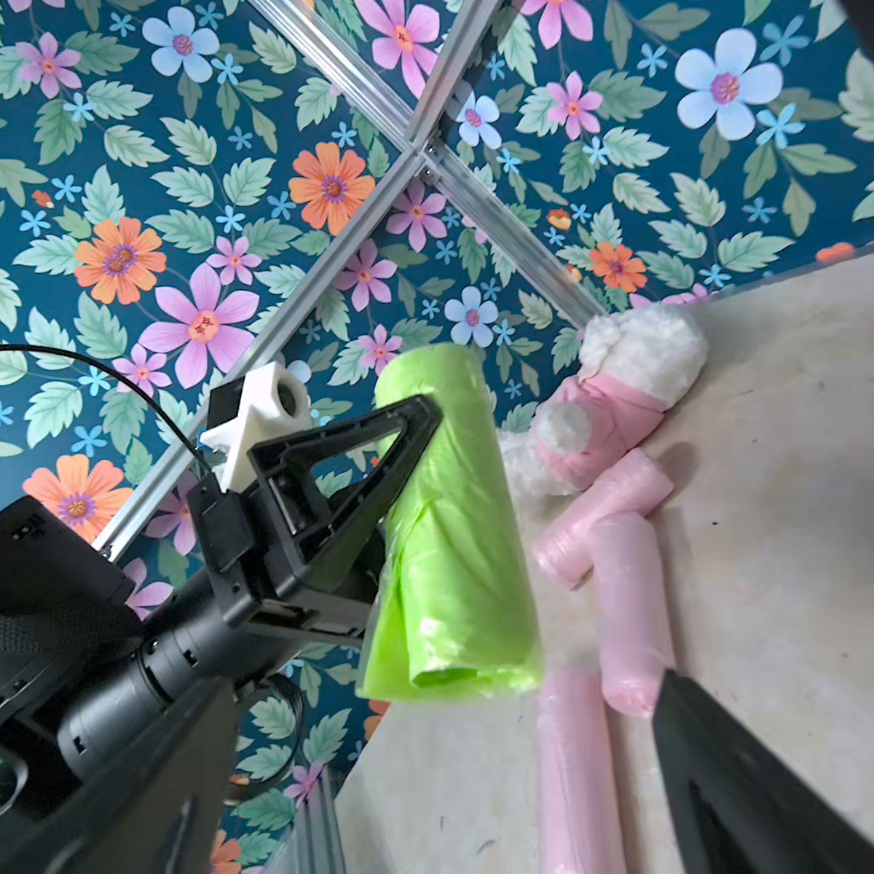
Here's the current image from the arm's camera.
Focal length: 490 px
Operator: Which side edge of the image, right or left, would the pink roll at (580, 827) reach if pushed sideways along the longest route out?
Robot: left
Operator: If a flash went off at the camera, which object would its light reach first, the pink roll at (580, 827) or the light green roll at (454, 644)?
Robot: the light green roll
